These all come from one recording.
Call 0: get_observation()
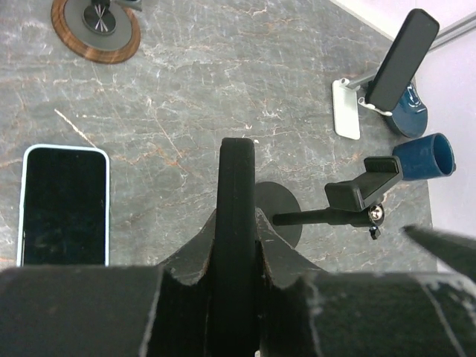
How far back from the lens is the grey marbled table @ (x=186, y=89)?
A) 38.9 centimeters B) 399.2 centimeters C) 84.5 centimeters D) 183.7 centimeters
A
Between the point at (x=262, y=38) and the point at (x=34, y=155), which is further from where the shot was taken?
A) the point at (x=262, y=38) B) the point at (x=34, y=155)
A
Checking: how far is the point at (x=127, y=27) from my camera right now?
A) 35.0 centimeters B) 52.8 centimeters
A
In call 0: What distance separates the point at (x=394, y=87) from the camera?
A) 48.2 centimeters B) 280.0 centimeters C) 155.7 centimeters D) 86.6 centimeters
A
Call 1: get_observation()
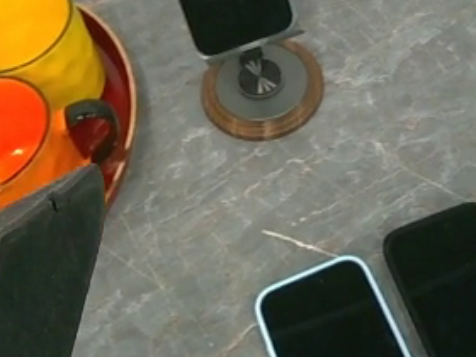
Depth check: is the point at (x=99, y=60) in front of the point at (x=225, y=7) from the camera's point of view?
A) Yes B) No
B
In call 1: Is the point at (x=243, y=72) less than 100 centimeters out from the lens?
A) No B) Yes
B
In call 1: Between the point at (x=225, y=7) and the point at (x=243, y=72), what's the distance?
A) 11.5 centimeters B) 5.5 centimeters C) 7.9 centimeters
C
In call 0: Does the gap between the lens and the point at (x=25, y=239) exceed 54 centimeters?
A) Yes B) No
B
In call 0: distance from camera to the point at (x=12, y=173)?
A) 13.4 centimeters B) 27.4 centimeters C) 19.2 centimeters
B
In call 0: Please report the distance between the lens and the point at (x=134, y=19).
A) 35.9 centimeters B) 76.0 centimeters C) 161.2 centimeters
A
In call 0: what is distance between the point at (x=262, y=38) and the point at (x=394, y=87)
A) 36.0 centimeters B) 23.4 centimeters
B
